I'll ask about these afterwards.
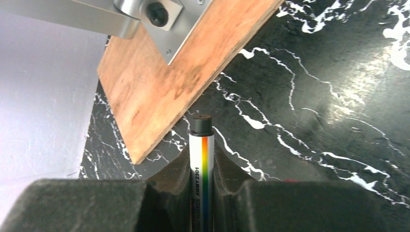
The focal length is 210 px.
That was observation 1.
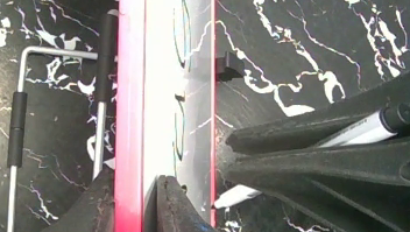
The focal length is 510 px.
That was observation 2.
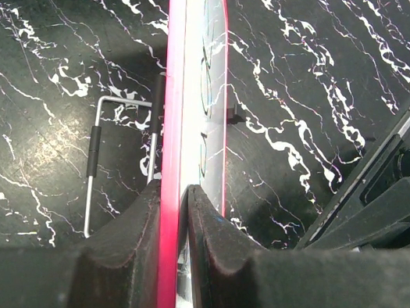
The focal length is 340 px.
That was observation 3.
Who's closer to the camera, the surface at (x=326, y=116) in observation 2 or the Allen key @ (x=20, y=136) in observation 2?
The surface at (x=326, y=116) in observation 2

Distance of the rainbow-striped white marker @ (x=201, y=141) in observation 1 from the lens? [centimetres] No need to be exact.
Roughly 10 centimeters

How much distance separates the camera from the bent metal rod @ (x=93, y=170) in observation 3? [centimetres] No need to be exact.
Roughly 35 centimeters

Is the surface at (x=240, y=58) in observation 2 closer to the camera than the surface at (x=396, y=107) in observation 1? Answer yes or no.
No

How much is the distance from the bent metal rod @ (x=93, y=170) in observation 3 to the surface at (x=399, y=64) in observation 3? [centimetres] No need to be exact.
Roughly 51 centimeters

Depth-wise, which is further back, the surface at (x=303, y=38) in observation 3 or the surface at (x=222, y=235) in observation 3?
The surface at (x=303, y=38) in observation 3

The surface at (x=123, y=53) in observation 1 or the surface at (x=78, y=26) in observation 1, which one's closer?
The surface at (x=78, y=26) in observation 1

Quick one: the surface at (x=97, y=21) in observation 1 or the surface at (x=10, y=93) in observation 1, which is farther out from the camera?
The surface at (x=10, y=93) in observation 1

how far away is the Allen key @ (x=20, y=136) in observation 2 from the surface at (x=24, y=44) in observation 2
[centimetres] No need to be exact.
Roughly 7 centimeters

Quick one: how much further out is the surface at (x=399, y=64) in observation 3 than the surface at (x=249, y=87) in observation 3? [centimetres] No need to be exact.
Roughly 12 centimeters

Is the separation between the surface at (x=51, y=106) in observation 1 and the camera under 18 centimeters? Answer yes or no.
No

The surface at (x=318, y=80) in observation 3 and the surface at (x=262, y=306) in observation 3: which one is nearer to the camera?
The surface at (x=262, y=306) in observation 3

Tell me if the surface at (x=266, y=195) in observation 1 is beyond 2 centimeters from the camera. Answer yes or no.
Yes

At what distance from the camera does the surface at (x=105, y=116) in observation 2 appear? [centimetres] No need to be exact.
Roughly 37 centimeters

